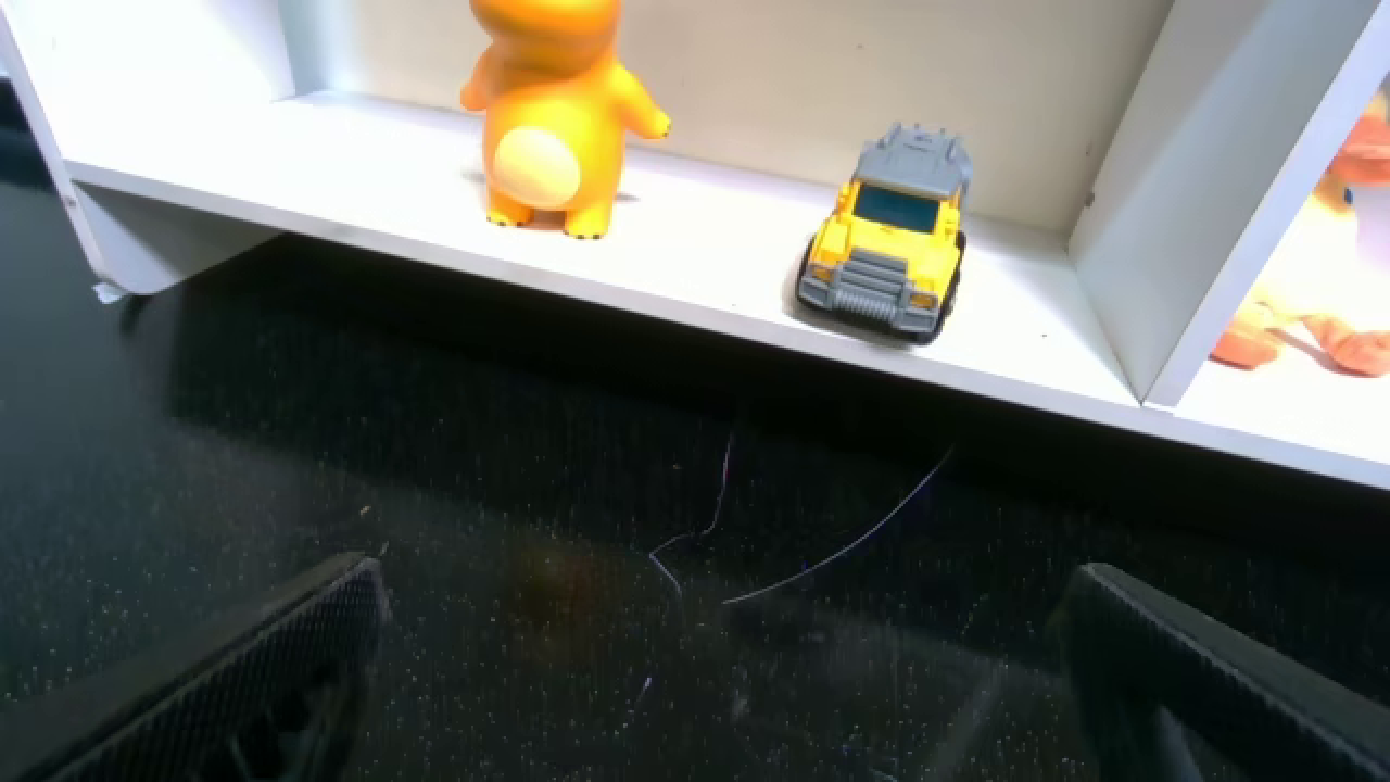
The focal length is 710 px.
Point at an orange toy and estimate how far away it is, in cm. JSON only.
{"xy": [561, 98], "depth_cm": 30.6}
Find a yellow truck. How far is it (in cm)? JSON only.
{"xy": [880, 268], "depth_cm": 27.2}
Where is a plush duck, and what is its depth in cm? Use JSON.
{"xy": [1306, 281], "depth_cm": 30.4}
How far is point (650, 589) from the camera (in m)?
0.287
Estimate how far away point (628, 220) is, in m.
0.368
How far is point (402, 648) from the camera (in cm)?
25.4
